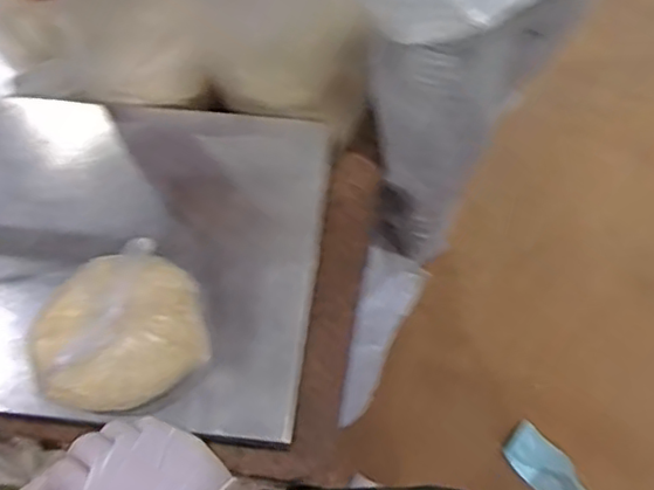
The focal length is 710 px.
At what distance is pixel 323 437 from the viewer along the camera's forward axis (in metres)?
0.910

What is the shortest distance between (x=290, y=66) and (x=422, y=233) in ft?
1.322

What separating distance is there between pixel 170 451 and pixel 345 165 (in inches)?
23.90

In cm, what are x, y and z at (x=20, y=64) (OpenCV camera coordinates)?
(-43.6, -25.7, 104.2)

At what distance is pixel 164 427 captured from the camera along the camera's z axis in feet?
1.604

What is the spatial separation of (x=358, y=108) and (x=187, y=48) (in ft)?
0.746

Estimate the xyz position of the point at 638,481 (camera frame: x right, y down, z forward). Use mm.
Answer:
(638, 484, 1431)

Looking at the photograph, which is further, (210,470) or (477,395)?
(477,395)

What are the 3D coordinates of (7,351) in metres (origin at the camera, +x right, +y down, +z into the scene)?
(-0.381, 0.127, 0.870)

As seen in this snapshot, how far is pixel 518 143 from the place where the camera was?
1546 mm

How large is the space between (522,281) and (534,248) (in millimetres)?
77

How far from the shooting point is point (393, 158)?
983mm

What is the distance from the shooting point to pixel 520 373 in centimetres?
153.8

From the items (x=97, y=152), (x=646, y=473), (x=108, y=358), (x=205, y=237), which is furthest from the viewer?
(x=646, y=473)

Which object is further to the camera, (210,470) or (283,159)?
(283,159)

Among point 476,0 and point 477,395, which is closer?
point 476,0

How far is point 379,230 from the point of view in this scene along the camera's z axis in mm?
1358

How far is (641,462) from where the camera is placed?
1442mm

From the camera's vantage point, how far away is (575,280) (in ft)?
5.108

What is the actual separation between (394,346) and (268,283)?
0.735 metres

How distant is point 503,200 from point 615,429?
0.542 meters

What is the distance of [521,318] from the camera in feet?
5.106

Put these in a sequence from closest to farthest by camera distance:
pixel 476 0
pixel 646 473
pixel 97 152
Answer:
pixel 476 0, pixel 97 152, pixel 646 473
